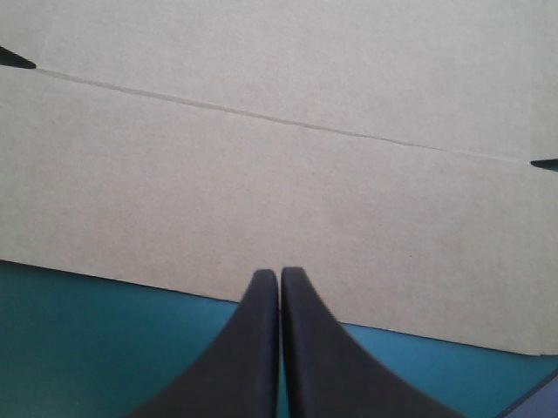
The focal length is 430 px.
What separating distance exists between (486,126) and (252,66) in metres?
0.139

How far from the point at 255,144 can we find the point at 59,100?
0.108m

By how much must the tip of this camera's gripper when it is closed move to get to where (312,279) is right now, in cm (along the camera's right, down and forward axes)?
(1.7, 1.4, 9.4)

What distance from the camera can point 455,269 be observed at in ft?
0.726

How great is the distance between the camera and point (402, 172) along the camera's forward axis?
237mm

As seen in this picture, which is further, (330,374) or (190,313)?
(190,313)

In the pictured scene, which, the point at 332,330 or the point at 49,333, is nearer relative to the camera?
the point at 332,330

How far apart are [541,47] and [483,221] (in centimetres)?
12.6

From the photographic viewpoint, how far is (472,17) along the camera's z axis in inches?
10.86

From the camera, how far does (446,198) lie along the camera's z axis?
0.234m

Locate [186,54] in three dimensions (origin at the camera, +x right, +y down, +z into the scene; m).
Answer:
(-0.052, -0.078, 0.251)

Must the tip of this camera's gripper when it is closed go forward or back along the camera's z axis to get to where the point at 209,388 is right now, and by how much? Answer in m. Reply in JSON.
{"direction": "back", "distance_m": 0.055}

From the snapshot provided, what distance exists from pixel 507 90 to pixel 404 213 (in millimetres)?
105

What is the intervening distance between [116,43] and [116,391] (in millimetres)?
184

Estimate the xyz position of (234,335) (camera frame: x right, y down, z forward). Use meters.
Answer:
(-0.008, 0.028, 0.083)

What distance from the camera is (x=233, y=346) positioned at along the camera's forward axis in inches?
3.10

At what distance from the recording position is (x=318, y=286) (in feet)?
0.699

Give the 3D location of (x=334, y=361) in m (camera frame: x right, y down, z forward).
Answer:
(0.010, 0.029, 0.073)

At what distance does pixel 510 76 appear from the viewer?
0.863 ft

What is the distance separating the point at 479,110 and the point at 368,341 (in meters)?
0.148

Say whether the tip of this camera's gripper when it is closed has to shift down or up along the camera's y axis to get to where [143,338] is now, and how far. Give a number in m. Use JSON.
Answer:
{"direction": "down", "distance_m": 0.038}

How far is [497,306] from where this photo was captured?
21.7 cm

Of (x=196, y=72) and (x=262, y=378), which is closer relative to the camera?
(x=262, y=378)

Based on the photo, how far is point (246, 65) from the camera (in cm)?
25.2

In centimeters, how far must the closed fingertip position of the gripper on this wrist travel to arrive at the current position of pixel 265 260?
9.6
